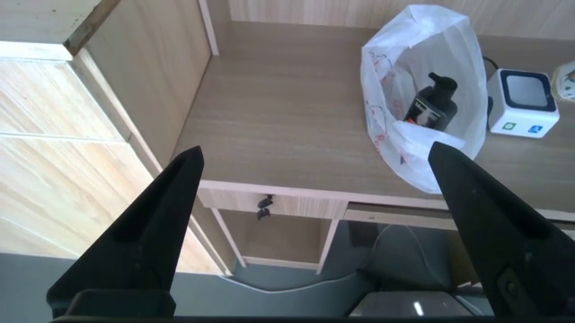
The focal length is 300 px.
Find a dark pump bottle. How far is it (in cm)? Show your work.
Position in the image: (432, 97)
Opposite edges: (416, 93), (455, 113)
Apparent span = √((455 − 416)² + (113 − 93)²) = 44 px
True span ≈ 6.6 cm
Distance = focal length × true span / apparent span = 300 × 6.6 / 44 = 45.0 cm
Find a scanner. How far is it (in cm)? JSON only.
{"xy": [527, 92], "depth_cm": 54.2}
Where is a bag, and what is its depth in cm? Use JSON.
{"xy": [394, 147], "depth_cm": 47.9}
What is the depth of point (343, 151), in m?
0.542
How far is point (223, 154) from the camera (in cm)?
53.9
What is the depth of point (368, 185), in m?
0.502
